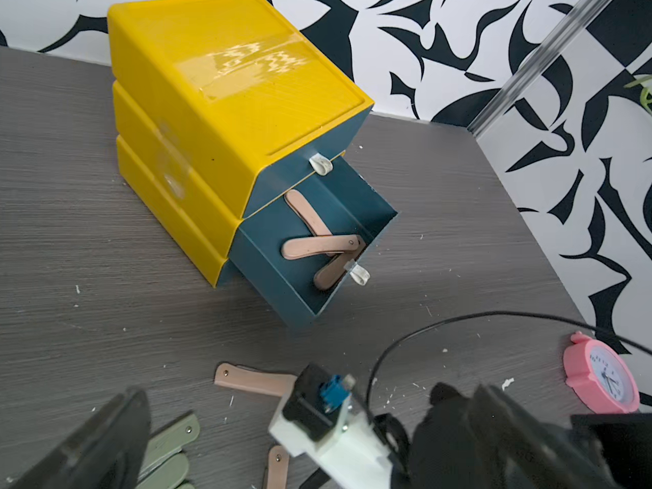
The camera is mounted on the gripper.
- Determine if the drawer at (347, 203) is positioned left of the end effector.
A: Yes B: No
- B: No
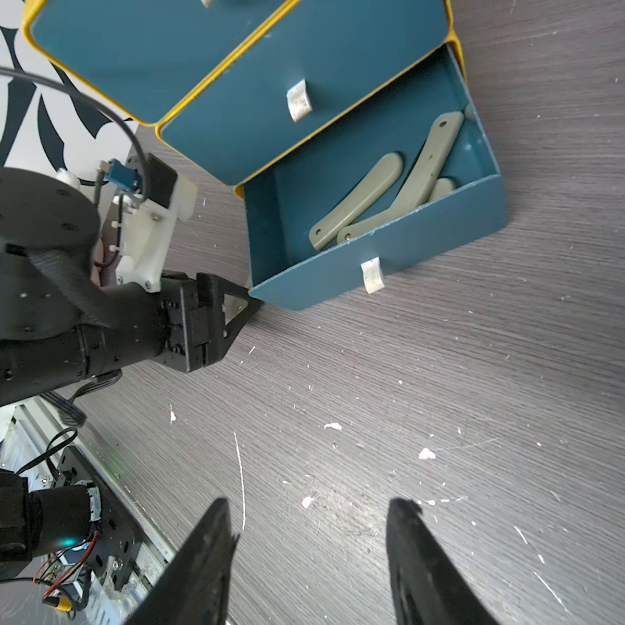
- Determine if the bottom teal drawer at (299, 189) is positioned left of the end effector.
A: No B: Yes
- B: Yes
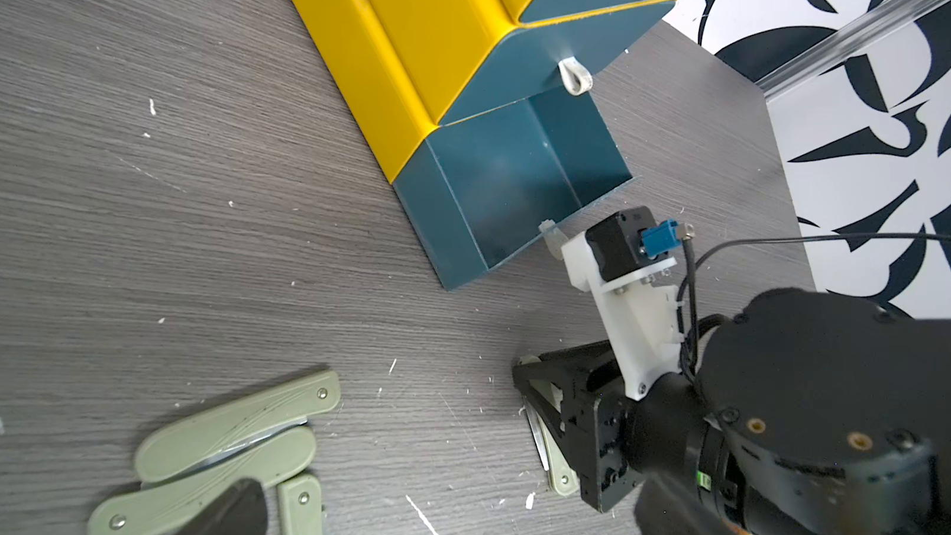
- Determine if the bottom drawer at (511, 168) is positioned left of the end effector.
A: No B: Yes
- A: No
